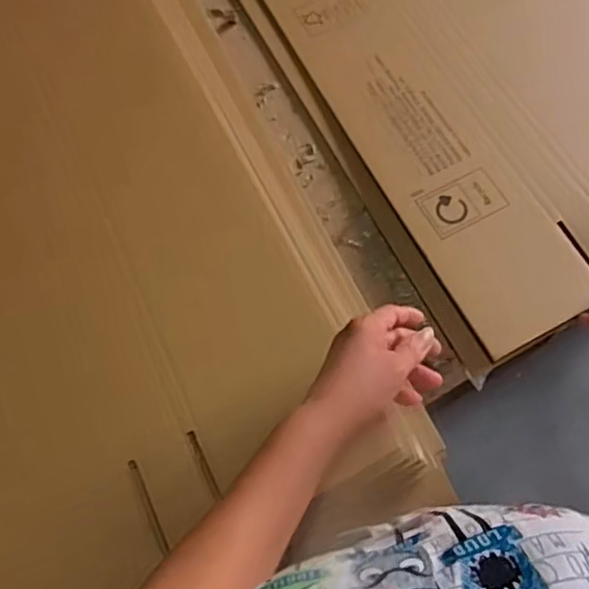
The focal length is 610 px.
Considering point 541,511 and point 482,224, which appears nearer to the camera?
point 541,511

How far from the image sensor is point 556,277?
0.649 m

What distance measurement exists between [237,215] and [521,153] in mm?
365

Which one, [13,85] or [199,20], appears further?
[199,20]

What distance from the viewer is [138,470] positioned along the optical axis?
0.583m

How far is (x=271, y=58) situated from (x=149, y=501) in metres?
0.588

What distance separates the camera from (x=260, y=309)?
61.1 cm

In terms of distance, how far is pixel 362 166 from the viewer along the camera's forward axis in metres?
0.757

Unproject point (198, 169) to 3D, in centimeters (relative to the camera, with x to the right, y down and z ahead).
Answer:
(-10.0, -13.8, 68.0)

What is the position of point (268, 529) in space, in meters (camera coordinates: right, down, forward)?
(-0.013, 0.150, 0.413)

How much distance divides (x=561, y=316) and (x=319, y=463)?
0.340 m

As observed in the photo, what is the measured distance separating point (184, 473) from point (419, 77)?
566mm

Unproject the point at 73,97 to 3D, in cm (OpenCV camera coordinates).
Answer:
(-25.3, -23.4, 75.0)

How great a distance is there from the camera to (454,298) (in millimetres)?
670

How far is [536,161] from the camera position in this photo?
719mm

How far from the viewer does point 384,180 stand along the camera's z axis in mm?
741

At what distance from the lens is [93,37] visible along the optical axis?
2.615 feet

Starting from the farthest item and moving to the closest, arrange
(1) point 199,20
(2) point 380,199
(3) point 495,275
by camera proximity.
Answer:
1. (1) point 199,20
2. (2) point 380,199
3. (3) point 495,275

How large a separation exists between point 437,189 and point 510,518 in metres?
0.485

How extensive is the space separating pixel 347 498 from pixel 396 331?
0.156 meters

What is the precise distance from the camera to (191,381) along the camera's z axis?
1.972 ft

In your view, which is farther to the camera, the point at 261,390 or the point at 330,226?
the point at 330,226

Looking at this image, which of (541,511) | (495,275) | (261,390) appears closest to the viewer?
(541,511)
